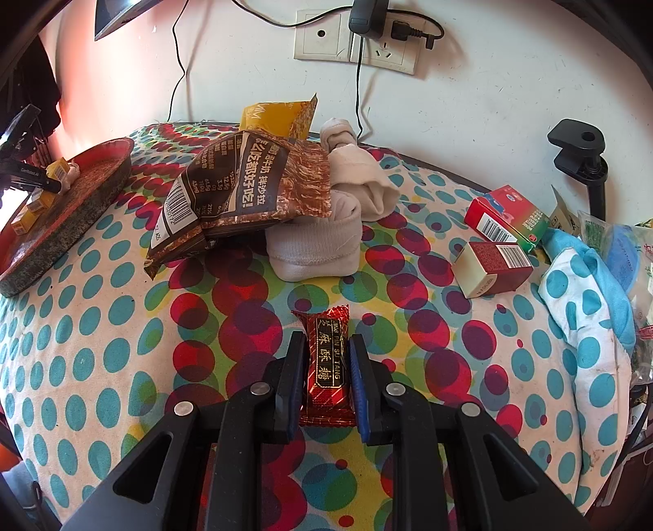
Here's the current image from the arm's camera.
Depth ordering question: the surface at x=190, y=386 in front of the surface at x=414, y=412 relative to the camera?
no
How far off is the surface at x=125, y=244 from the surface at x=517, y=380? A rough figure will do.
~32 cm
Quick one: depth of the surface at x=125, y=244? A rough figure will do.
~17 cm
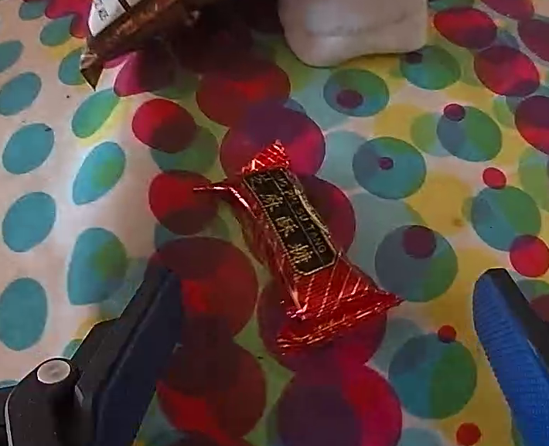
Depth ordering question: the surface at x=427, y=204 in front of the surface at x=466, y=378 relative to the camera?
no
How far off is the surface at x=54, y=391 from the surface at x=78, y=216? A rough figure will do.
~8 cm
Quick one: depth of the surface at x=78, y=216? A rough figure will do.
~15 cm
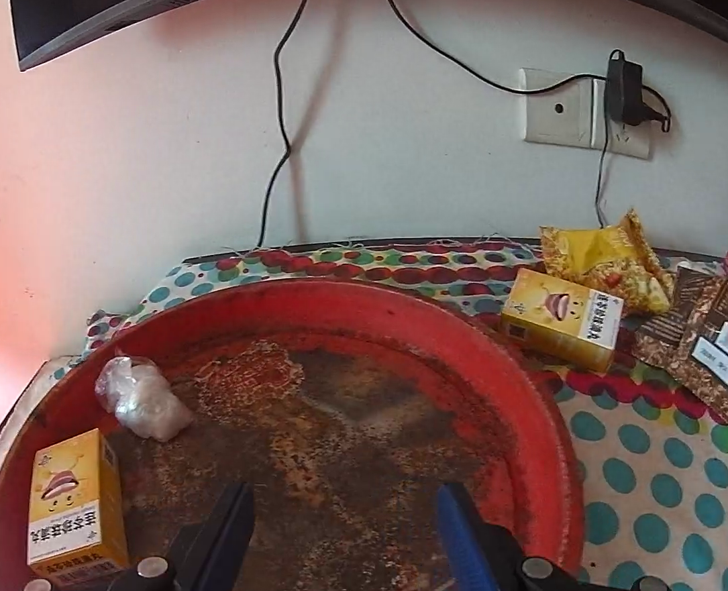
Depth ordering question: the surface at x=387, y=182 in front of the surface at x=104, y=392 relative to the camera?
no
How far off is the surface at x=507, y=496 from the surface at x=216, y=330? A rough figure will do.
~25 cm
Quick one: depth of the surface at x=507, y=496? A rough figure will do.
~18 cm
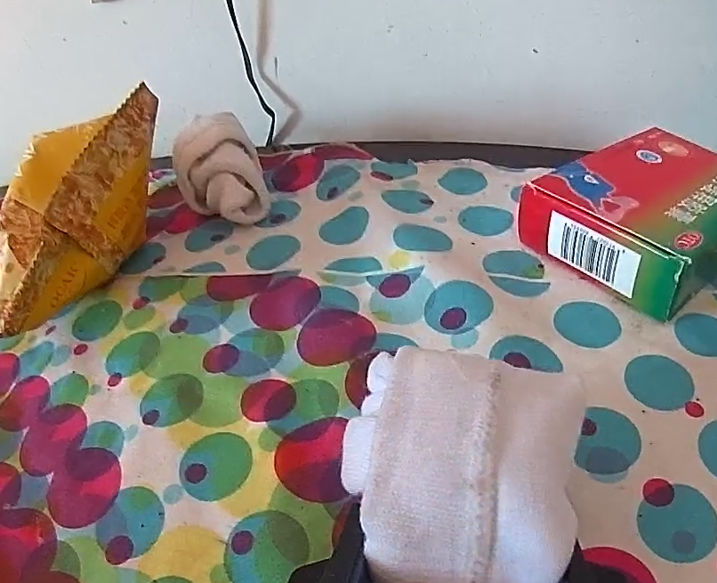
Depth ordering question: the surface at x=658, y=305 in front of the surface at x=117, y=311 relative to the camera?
yes
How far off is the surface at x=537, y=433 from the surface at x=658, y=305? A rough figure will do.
~11 cm
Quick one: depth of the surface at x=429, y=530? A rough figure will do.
~8 cm
